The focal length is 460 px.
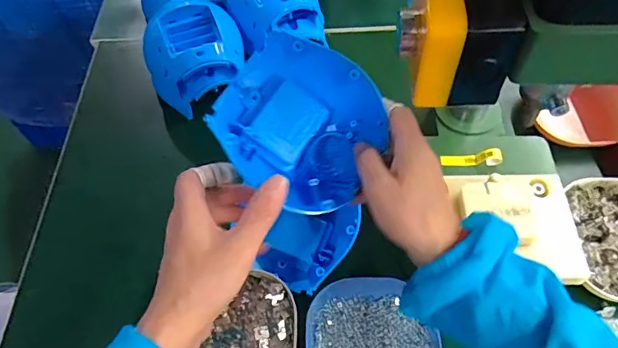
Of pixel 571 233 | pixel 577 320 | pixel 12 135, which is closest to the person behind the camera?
pixel 577 320

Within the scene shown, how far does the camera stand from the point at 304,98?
1.335 feet

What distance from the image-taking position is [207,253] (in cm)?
31.6

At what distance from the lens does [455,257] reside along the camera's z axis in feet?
1.032

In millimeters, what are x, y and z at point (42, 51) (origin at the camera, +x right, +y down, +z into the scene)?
(-616, -284, 1068)

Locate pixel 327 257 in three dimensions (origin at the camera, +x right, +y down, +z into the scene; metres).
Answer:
(0.020, 0.090, 0.497)

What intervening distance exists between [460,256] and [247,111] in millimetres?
208

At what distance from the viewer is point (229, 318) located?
461mm

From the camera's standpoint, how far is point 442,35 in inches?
9.45

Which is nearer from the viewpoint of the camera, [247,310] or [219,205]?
[219,205]

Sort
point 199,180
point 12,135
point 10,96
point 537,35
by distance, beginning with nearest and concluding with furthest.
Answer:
point 537,35 < point 199,180 < point 10,96 < point 12,135

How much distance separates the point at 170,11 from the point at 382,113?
0.348 m

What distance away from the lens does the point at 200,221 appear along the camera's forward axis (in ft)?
1.098

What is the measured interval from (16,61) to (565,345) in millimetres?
1225

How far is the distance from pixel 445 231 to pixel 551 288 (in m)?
0.078

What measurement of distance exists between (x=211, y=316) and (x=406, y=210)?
15.4cm

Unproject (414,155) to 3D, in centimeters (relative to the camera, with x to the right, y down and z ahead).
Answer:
(8.1, -1.4, 35.5)

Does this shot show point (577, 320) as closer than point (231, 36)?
Yes

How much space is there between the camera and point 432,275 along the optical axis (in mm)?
321

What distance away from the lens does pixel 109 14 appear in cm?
75.4

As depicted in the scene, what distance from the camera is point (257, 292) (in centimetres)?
47.6

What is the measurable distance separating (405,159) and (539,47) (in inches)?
5.39

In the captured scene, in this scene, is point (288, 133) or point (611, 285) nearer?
point (288, 133)
